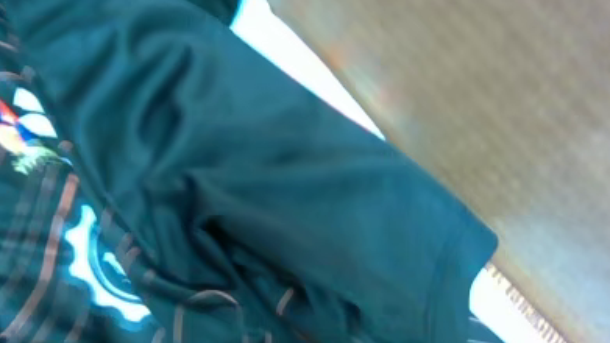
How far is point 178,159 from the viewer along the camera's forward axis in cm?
18.4

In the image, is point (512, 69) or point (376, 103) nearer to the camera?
point (512, 69)

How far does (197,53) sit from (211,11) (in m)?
0.029

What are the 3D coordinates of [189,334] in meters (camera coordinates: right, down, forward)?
(-0.042, 0.059, 0.177)

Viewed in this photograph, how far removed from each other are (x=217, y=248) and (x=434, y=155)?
108 mm

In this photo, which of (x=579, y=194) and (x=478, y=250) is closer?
(x=579, y=194)

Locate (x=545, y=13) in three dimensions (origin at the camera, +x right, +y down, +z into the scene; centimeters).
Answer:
(7.1, -4.7, 16.6)

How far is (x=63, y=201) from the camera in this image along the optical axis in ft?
0.580

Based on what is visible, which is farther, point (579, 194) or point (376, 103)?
point (376, 103)

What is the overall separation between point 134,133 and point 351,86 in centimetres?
10.1

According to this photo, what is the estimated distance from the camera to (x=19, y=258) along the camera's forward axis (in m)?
0.165

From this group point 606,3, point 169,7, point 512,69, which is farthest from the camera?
point 169,7

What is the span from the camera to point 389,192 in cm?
22.1

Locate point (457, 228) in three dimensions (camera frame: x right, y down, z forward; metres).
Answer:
(0.062, 0.024, 0.221)

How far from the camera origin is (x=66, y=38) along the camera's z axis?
190 mm

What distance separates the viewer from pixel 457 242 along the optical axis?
218 mm

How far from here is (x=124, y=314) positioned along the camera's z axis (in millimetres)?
174

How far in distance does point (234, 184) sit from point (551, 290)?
14.6 cm

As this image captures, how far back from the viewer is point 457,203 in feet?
0.749

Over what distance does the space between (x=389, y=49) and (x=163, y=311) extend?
136mm

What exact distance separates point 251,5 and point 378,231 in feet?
0.389

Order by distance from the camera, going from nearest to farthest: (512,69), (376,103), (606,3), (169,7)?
(606,3)
(512,69)
(169,7)
(376,103)

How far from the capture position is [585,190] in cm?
19.3
